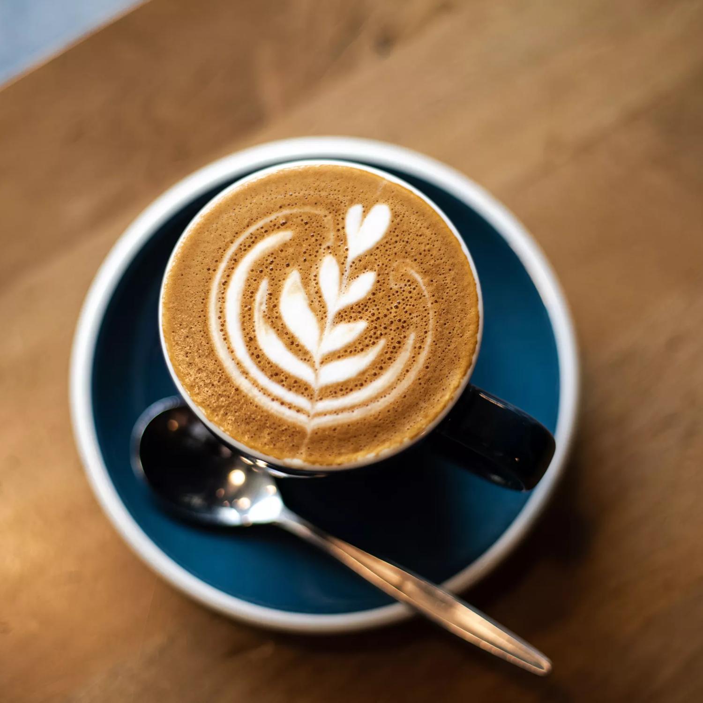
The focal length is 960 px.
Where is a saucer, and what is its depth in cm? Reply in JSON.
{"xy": [344, 503], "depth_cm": 27.7}
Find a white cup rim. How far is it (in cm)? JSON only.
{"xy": [296, 462], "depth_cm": 24.0}
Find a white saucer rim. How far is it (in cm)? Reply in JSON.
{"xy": [224, 175], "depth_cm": 27.4}
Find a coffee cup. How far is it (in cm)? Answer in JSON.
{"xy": [448, 417], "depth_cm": 24.4}
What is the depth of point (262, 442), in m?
0.243
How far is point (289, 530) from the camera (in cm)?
27.3
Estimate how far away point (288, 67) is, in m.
0.298
